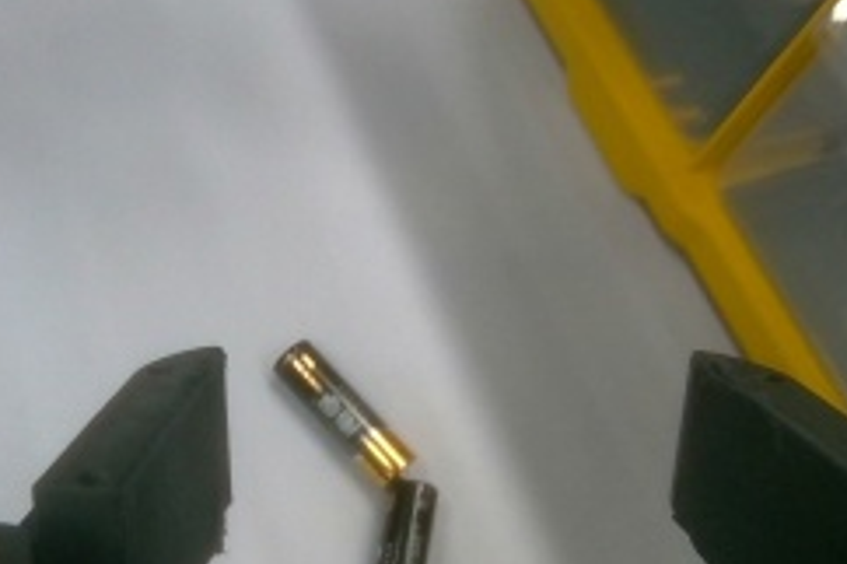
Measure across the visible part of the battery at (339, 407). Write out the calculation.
True size ≈ 4.8 cm
Edge pixels: (284, 352), (403, 471)
Size in pixels = √((403 - 284)² + (471 - 352)²) = 168 px
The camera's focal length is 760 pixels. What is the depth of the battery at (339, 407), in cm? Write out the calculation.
Distance = focal length × true size / size in pixels = 760 × 4.8 / 168 = 21.7 cm
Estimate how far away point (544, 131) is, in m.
0.289
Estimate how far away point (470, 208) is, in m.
0.268
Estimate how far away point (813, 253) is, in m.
0.233
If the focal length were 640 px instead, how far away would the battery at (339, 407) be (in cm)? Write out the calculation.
Distance = focal length × true size / size in pixels = 640 × 4.8 / 168 = 18.3 cm
